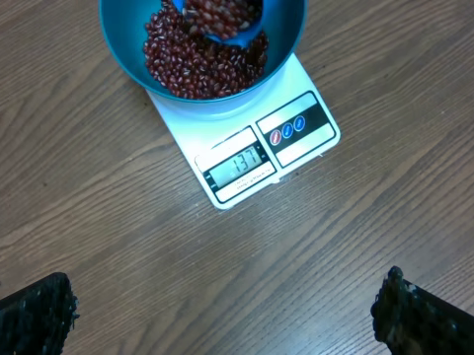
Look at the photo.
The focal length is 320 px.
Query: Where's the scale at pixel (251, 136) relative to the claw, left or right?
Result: right
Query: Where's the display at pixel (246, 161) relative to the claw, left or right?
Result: right
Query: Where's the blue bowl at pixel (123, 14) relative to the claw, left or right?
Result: left
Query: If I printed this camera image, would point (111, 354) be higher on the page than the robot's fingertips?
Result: no
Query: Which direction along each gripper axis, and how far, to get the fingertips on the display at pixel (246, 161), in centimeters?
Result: 1.6 cm to the right, 5.8 cm down and 23.5 cm forward
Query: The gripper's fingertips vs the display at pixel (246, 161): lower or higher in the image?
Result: lower
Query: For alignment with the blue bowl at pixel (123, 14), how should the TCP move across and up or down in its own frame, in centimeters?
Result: 9.6 cm to the left and 7.9 cm up
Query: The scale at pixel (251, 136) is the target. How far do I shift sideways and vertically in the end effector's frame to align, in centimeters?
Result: 2.1 cm to the right and 3.5 cm down
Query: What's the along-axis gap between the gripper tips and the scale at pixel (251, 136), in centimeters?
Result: 24.6 cm
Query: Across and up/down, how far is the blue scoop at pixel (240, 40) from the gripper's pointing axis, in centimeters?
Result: 0.9 cm to the right and 5.6 cm up
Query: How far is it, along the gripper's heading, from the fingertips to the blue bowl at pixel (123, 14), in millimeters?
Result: 250 mm
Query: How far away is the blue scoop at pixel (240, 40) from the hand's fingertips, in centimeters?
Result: 26.6 cm
